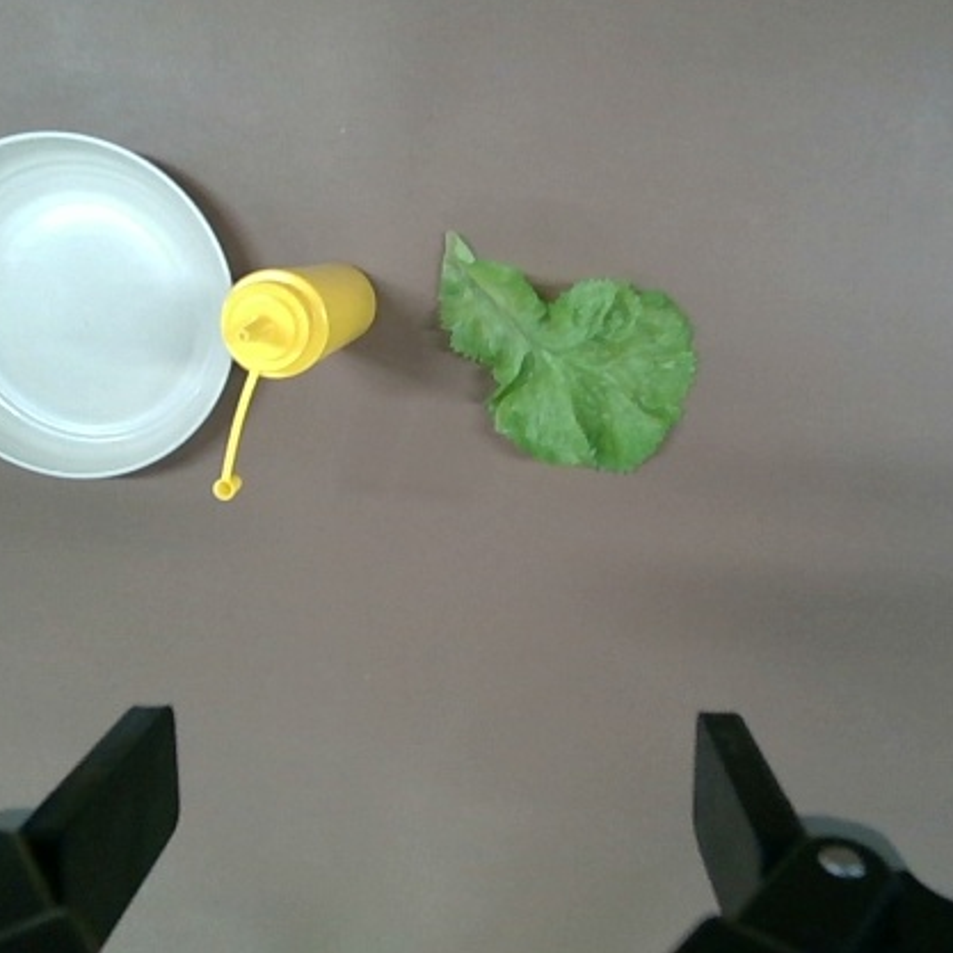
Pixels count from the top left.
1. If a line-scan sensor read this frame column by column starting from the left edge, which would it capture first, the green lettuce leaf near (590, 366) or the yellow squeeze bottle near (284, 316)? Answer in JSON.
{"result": "the yellow squeeze bottle"}
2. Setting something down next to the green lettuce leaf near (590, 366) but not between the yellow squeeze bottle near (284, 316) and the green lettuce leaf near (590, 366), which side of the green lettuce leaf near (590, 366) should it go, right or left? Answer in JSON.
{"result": "right"}
